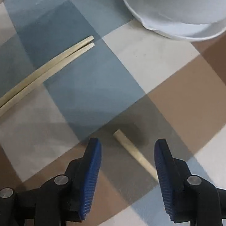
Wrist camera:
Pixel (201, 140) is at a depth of 13.6 centimeters.
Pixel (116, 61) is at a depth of 14.7 centimeters.
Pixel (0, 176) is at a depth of 13.6 centimeters.
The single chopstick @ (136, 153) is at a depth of 13.6 centimeters.
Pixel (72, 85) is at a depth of 14.5 centimeters.
